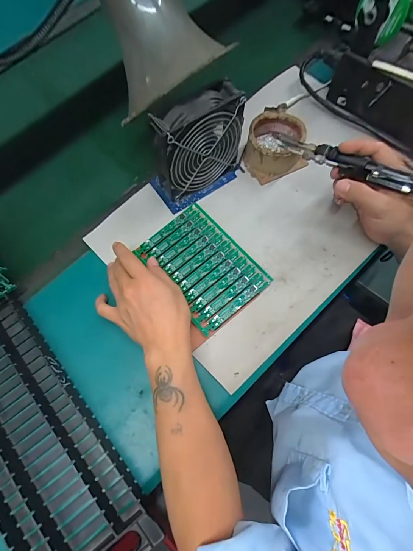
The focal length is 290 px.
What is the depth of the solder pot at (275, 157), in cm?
45.0
